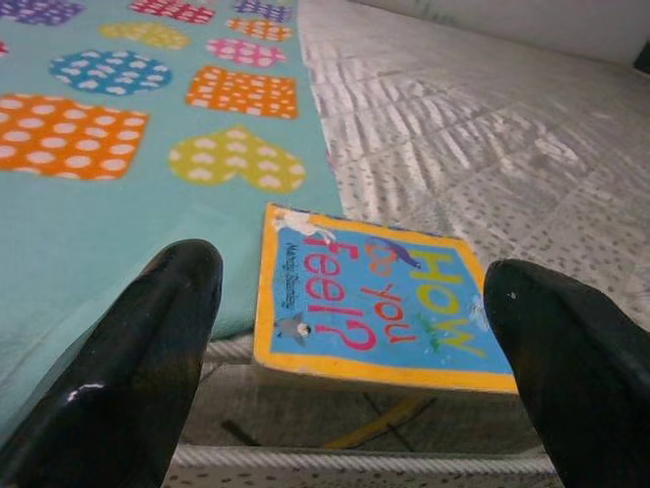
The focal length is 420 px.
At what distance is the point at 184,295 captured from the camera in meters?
0.076

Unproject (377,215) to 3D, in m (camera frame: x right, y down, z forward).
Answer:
(0.045, -0.025, 0.381)

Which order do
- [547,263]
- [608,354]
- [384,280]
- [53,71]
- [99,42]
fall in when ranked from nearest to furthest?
[608,354]
[384,280]
[547,263]
[53,71]
[99,42]

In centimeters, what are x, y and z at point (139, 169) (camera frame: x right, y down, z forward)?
(-15.9, -6.1, 34.8)

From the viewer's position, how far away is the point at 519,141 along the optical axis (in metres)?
0.617

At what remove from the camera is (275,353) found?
0.218 meters

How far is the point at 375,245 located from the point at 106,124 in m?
0.283

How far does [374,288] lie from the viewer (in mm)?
284

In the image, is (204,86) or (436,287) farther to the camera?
(204,86)

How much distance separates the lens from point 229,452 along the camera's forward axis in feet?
0.808

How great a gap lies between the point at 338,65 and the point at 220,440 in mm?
640

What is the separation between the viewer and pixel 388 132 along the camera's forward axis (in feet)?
1.736

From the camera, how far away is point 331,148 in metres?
0.460

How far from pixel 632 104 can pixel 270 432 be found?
1.212m

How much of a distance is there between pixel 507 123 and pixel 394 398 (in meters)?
0.582

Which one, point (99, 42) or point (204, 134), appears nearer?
point (204, 134)

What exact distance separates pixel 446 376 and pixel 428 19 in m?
1.380

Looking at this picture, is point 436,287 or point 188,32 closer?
point 436,287

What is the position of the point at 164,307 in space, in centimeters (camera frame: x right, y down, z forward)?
(-2.8, 1.1, 7.0)

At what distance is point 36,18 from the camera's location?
0.563 metres

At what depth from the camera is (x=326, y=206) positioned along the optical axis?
0.363m

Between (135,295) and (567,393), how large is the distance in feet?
0.248

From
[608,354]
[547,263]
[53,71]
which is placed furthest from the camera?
[53,71]
